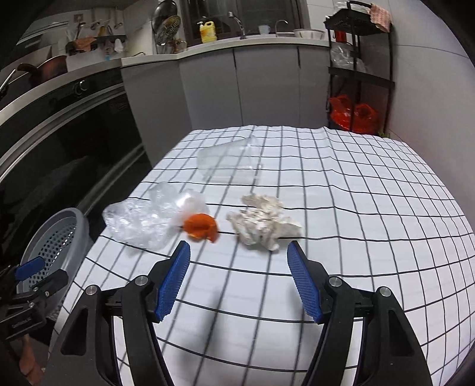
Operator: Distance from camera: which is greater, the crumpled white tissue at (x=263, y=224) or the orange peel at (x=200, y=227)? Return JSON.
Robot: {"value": "orange peel"}
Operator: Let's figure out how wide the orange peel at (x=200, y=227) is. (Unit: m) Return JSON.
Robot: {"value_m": 0.043}
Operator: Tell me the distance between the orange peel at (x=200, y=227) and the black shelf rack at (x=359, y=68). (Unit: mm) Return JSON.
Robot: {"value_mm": 794}
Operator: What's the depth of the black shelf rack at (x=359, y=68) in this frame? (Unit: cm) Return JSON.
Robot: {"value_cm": 44.6}
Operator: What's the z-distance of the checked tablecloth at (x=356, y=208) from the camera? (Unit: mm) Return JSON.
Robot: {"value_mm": 216}
